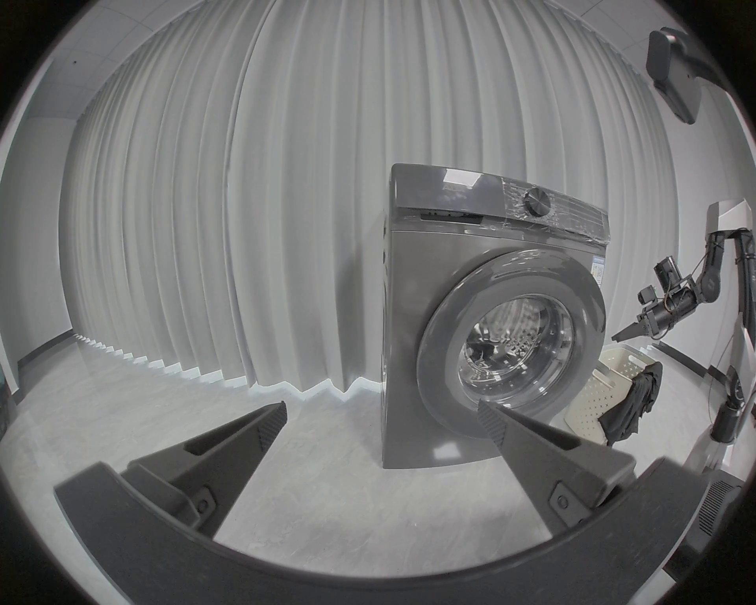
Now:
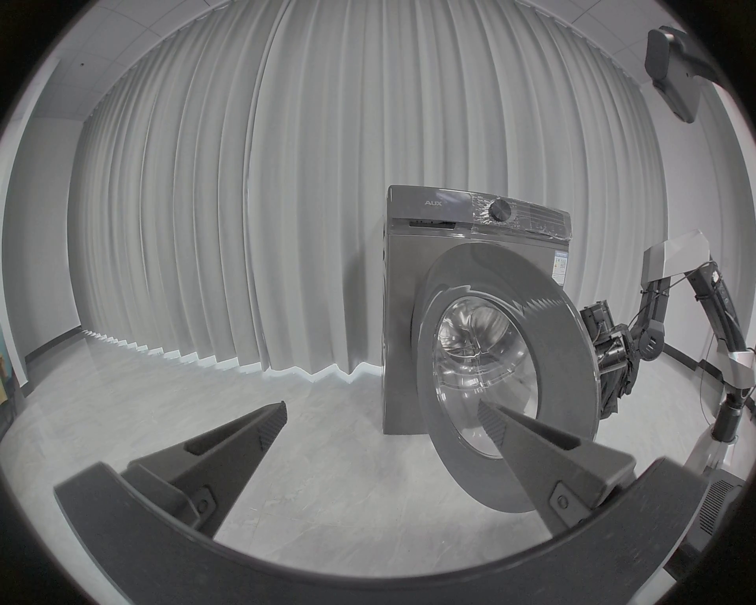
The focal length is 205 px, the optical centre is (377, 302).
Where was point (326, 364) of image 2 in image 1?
[318, 379]
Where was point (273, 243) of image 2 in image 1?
[256, 243]
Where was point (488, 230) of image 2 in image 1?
[523, 227]
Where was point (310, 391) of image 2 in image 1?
[300, 411]
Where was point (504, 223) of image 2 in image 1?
[543, 219]
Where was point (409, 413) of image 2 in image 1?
[414, 448]
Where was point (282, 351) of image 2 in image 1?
[269, 365]
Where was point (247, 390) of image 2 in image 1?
[230, 408]
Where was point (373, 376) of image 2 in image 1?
[371, 394]
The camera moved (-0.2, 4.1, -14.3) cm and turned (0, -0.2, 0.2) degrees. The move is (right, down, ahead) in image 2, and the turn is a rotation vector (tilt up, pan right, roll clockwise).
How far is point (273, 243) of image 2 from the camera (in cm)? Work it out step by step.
In image 1: (256, 243)
Lens distortion: too large to triangulate
Depth ≈ 91.6 cm
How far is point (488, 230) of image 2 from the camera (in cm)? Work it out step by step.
In image 1: (523, 227)
Lens distortion: too large to triangulate
Depth ≈ 48.9 cm
